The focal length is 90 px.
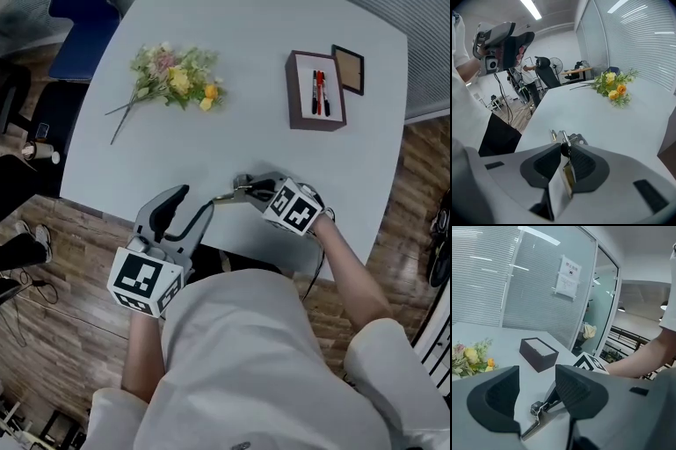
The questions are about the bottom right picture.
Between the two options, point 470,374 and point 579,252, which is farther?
point 579,252

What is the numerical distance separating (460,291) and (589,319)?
184.8cm

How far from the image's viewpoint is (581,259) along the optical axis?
98.1 cm

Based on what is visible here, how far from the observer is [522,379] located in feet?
1.16

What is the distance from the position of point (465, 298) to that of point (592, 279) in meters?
1.64

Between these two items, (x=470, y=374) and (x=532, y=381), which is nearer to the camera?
(x=470, y=374)

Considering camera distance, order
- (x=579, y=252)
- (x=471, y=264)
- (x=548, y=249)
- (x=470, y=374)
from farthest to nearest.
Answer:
(x=579, y=252) → (x=548, y=249) → (x=471, y=264) → (x=470, y=374)

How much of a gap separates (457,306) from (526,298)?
0.71m

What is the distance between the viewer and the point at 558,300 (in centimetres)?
102.9

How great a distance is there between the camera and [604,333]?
6.715 ft

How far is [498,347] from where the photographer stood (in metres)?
0.47

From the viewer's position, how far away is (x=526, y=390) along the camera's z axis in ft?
1.04

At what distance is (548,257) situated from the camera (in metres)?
0.74

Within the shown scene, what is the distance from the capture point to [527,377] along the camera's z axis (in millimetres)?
378

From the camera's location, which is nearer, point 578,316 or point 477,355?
point 477,355

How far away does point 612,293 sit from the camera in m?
1.78

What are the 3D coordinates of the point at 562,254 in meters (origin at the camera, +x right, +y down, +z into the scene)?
(0.054, -0.988, 0.811)

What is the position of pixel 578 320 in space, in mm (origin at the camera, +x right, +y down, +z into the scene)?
(231, -257, 1384)

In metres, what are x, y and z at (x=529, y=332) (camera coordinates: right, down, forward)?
(-0.358, -0.051, 0.893)

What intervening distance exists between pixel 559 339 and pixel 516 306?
2.483 feet

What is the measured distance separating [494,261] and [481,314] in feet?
1.78

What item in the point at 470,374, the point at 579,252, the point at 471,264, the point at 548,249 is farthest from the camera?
the point at 579,252

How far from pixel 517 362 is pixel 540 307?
27.27 inches
